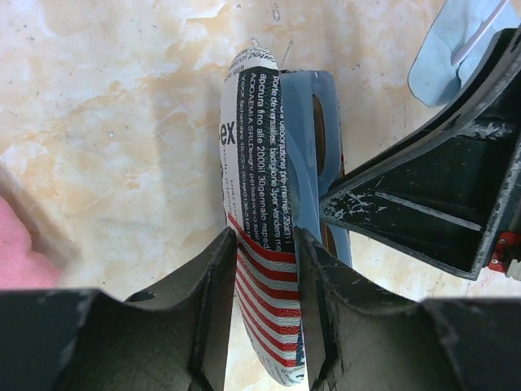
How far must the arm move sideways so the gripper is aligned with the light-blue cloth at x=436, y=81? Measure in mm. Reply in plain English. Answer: Centering the tool tip on the light-blue cloth at x=436, y=81 calls for a sideways translation of 135 mm right.
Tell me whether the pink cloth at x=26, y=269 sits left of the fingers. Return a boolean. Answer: True
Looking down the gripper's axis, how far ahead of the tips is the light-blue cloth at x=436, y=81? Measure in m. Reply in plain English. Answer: The fingertips would draw even with the light-blue cloth at x=436, y=81 after a forward move of 0.151 m.
